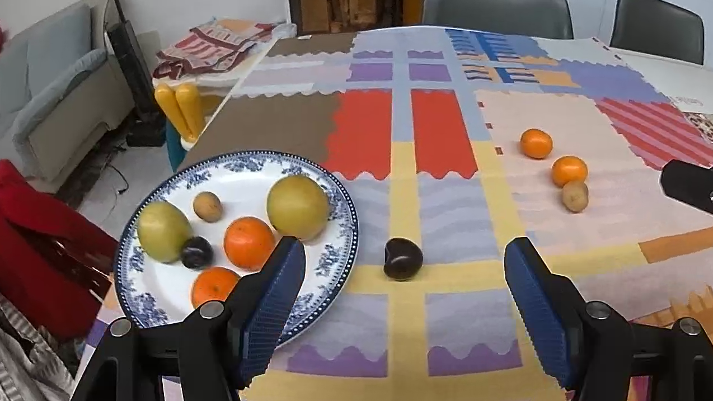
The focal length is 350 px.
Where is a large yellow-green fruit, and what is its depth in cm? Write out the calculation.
Pixel: (298, 203)
Edge pixels: (267, 198), (327, 214)
Size in pixels = √((327 − 267)² + (214 − 198)²) = 62 px
Actual size ≈ 4.6 cm
Distance = focal length × actual size / size in pixels = 350 × 4.6 / 62 = 26.0 cm
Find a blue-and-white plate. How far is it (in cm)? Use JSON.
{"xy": [155, 291], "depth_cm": 19.8}
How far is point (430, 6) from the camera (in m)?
0.70
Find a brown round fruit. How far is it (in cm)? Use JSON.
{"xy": [575, 193], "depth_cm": 27.9}
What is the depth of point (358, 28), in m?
1.35
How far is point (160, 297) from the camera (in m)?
0.20
